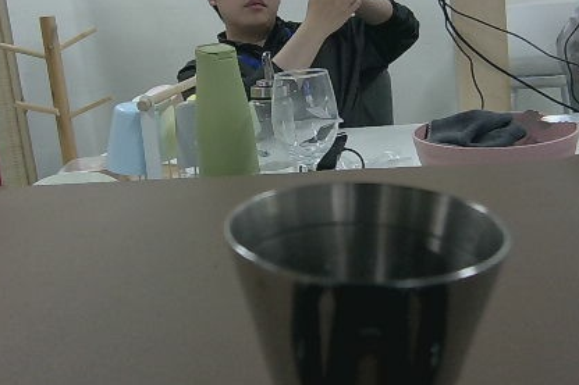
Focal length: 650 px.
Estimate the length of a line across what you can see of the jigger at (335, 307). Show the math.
Actual span ~ 6.3 cm
Endpoints: (249, 307), (482, 307)
Span in pixels = 482 - 249 = 233 px
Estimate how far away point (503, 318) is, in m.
0.343
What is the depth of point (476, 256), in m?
0.194
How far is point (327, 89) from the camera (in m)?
0.743
